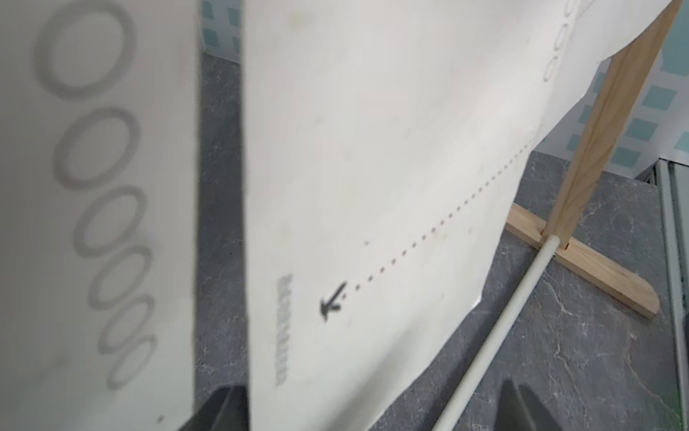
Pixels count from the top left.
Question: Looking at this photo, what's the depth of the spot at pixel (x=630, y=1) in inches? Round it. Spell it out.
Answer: Eight inches

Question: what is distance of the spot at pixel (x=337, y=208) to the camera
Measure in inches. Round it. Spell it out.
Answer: Three inches

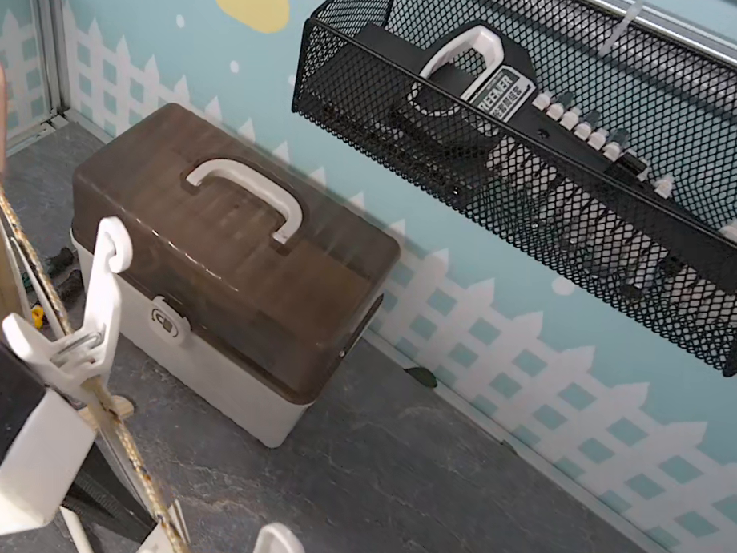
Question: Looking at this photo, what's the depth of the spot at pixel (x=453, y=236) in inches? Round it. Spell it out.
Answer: Twenty-seven inches

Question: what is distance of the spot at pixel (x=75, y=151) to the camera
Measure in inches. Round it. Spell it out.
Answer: Thirty-two inches

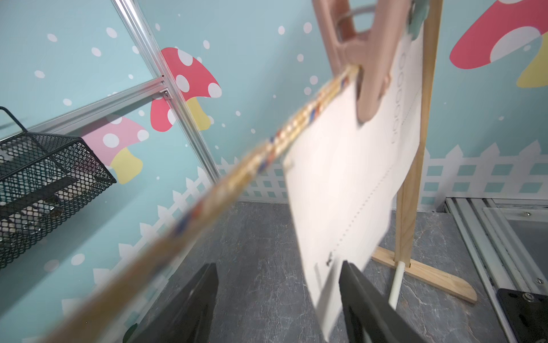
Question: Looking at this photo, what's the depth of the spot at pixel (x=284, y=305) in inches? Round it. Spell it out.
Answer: Sixteen inches

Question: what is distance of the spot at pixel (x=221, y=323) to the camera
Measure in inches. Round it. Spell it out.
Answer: Sixteen inches

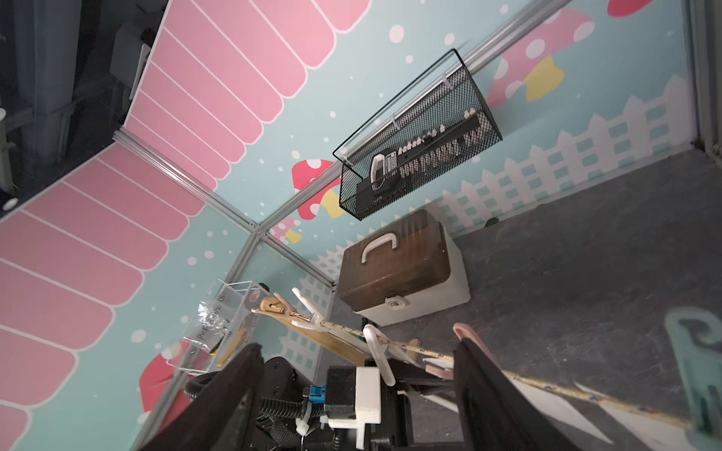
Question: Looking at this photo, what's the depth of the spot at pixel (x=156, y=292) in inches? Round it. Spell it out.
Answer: Twenty-nine inches

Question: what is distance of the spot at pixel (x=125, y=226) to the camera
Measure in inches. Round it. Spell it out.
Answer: Twenty-nine inches

